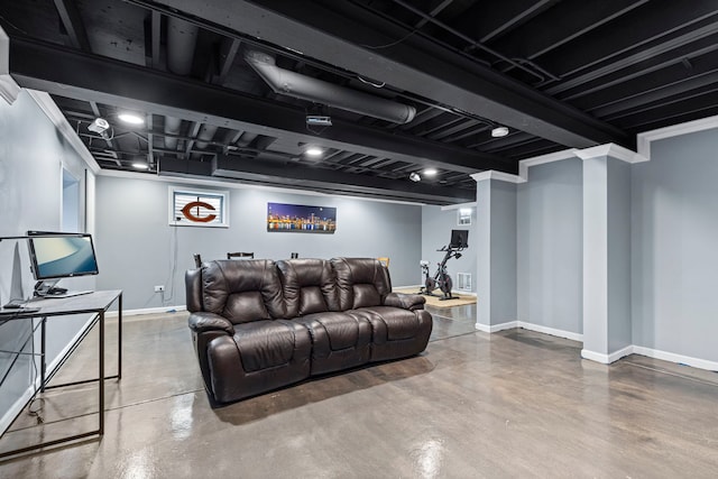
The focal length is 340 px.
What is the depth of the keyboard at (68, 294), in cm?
274.0
